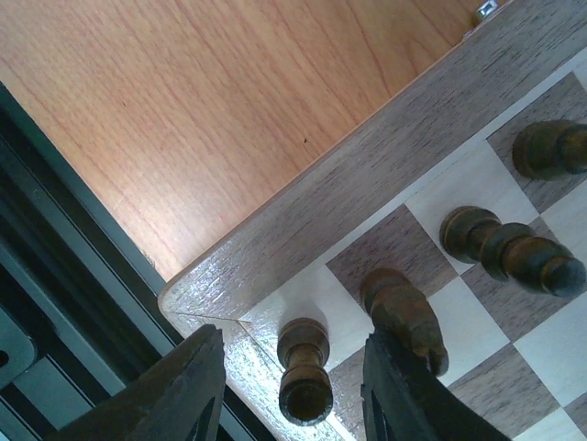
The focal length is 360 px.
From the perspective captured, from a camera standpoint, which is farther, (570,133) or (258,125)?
(258,125)

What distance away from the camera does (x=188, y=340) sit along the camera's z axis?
0.077m

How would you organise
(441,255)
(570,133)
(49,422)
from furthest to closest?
(49,422), (441,255), (570,133)

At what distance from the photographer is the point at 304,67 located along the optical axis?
127mm

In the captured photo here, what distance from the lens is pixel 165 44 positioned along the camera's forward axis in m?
0.125

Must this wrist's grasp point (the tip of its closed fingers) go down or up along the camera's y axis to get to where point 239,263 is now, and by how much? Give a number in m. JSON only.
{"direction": "up", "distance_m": 0.020}

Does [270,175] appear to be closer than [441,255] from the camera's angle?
No

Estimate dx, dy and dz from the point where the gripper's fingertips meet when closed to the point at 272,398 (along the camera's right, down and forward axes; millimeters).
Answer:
(-8, 26, 25)

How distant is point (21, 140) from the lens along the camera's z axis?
155 millimetres

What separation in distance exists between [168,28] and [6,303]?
11.9 centimetres

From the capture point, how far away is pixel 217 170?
133 mm

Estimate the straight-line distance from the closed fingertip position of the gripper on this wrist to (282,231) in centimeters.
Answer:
3.5

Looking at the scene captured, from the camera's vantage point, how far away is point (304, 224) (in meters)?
0.111

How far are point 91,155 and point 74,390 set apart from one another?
0.324 feet

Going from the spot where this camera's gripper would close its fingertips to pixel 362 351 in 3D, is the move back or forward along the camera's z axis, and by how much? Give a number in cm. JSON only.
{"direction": "forward", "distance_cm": 2.2}

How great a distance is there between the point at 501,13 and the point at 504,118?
0.097 ft

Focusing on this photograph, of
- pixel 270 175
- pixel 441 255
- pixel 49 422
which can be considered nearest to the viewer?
pixel 441 255

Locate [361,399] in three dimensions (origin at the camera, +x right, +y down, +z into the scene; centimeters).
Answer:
(2.3, 6.0, 12.0)

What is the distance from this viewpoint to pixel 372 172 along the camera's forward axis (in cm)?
10.9

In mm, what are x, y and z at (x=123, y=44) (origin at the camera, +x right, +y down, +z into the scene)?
(-60, -62, 125)

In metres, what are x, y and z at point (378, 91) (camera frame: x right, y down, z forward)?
(0.030, -0.046, 0.128)

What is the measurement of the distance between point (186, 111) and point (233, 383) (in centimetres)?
9.6

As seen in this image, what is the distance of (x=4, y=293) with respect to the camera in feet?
0.451

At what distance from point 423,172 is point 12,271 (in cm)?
15.9

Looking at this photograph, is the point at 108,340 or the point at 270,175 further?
the point at 108,340

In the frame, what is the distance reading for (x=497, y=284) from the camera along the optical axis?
114 mm
